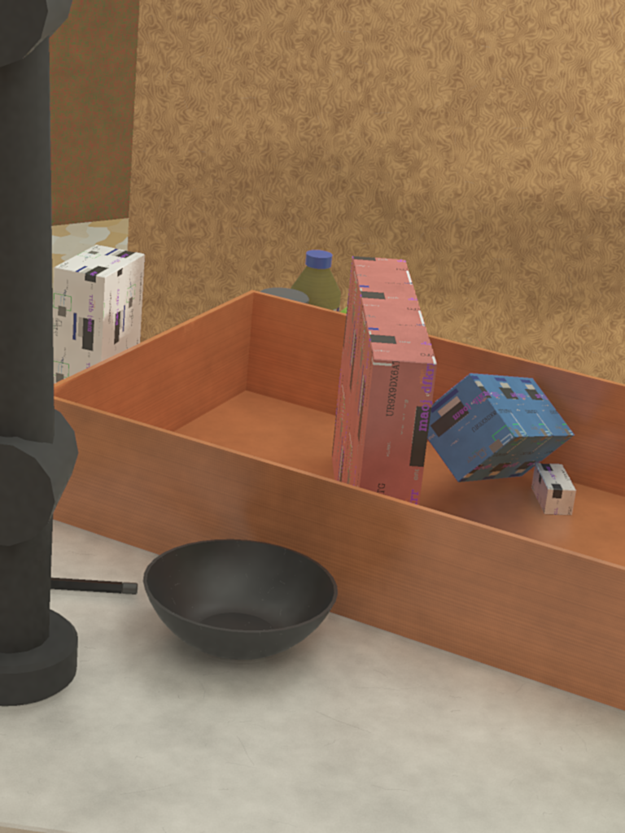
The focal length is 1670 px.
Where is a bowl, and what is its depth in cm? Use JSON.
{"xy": [239, 596], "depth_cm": 143.2}
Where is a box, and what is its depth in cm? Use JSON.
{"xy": [553, 489], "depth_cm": 164.6}
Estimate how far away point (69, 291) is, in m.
1.704
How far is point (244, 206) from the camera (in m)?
2.151
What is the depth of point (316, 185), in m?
2.131
